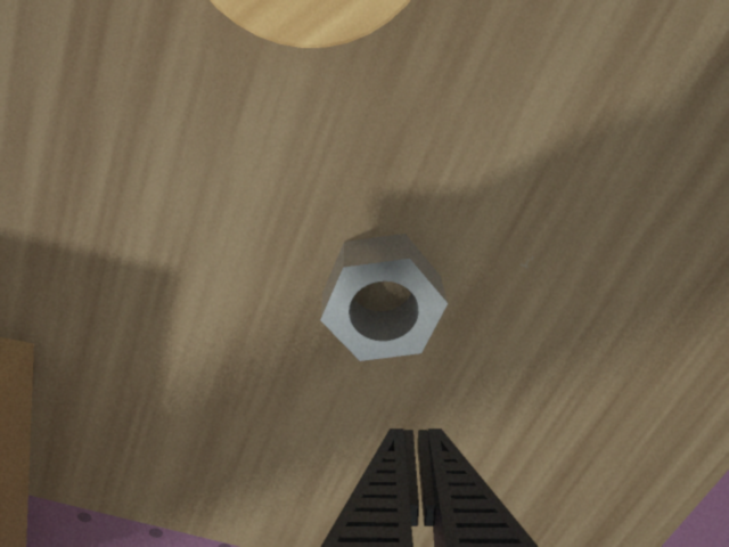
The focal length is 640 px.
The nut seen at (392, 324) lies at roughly twenty centimetres from the camera.
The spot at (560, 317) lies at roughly twenty-one centimetres from the camera.
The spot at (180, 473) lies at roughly twenty-four centimetres from the camera.
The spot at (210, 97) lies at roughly seventeen centimetres from the camera.
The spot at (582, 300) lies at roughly twenty centimetres from the camera.
